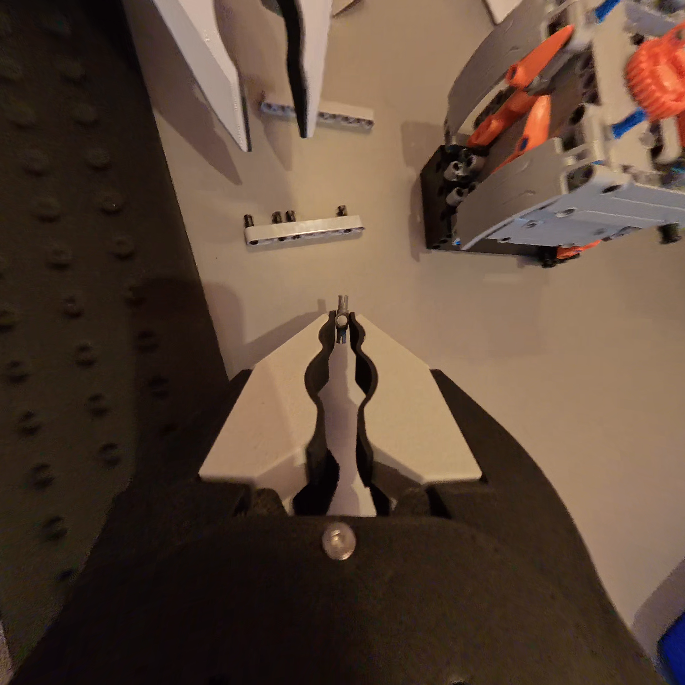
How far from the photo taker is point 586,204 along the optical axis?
0.385ft

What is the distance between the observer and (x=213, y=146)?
0.543ft

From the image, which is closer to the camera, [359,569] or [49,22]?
[359,569]

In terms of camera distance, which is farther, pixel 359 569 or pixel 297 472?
pixel 297 472

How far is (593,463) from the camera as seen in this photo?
0.208 metres

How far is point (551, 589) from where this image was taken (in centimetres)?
4.4

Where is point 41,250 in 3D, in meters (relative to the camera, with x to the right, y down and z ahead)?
(-0.127, -0.039, 0.122)

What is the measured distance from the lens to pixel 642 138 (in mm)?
109

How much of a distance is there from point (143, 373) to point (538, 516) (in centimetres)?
14.6

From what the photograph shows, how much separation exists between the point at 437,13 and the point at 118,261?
28.9cm

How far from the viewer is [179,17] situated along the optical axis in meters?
0.096

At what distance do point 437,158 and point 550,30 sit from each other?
2.65 inches

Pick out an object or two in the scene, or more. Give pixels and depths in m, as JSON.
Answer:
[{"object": "small grey pin", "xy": [342, 305], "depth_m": 0.143}]

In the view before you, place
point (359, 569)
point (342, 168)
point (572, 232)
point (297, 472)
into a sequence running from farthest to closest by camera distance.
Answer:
point (342, 168), point (572, 232), point (297, 472), point (359, 569)

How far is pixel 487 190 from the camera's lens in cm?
13.5

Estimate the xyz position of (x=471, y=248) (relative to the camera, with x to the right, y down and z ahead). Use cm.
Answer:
(8.8, -6.4, 19.7)

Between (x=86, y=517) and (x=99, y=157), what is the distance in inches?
6.14

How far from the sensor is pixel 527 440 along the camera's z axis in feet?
0.644
